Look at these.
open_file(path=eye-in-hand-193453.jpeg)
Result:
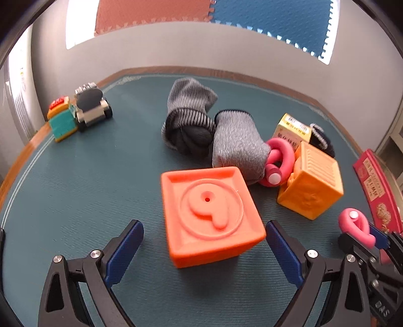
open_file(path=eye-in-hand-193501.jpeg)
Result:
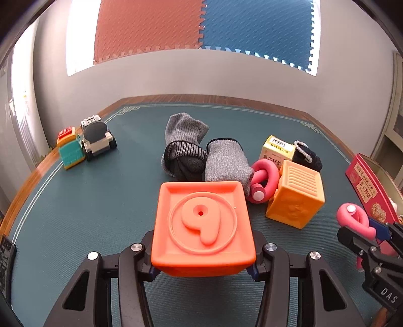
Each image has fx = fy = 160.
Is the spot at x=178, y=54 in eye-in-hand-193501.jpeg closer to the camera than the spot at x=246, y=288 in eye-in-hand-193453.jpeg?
No

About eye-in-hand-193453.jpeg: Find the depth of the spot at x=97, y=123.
21.6 centimetres

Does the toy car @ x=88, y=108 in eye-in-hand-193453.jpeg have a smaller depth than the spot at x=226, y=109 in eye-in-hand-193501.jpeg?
Yes

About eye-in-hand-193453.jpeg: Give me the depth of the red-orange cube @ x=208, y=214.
8.0 centimetres

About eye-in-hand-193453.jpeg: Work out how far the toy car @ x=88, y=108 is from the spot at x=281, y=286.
33.2 centimetres

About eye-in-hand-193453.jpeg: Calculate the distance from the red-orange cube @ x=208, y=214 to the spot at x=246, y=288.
7.7 centimetres

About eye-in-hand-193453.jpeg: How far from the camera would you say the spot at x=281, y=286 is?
9.6 centimetres

